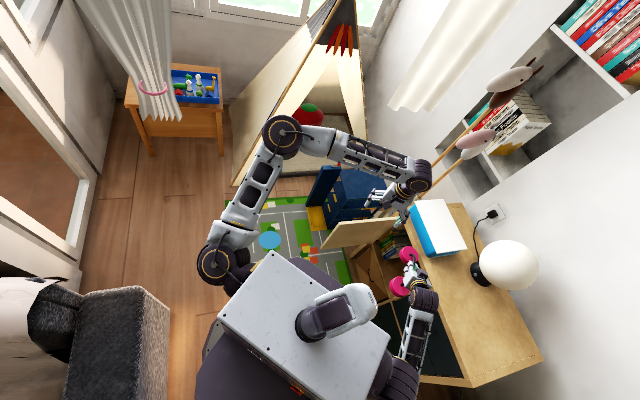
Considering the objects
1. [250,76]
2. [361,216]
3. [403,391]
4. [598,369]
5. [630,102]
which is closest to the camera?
[403,391]

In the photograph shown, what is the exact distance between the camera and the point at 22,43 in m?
1.14

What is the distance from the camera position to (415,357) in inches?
33.83

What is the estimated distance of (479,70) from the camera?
55.35 inches

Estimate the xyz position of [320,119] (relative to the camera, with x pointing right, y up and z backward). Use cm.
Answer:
(0.4, 68.1, -225.6)

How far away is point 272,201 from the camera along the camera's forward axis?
80.28 inches

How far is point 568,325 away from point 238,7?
2486 millimetres

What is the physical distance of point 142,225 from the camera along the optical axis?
5.603 ft

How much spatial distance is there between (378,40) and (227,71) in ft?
4.14

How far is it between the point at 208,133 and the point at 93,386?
1.50 meters

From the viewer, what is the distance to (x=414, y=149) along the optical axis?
191.8 centimetres

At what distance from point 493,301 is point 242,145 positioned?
1815mm

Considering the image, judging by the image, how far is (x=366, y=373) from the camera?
0.56 m

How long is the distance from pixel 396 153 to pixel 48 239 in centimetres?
159.5

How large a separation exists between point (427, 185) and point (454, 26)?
0.98 meters

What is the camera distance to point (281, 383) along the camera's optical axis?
0.72 m

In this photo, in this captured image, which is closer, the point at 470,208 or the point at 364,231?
the point at 364,231

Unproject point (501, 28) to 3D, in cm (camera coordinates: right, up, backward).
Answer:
(87.5, 82.7, -128.5)

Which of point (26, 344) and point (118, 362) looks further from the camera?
point (118, 362)

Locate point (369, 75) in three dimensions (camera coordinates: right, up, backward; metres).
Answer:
(0.451, 1.135, -2.431)

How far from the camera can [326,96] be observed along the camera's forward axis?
94.65 inches

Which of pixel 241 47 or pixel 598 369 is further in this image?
pixel 241 47

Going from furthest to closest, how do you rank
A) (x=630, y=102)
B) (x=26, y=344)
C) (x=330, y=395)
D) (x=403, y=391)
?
(x=630, y=102) > (x=26, y=344) > (x=403, y=391) > (x=330, y=395)
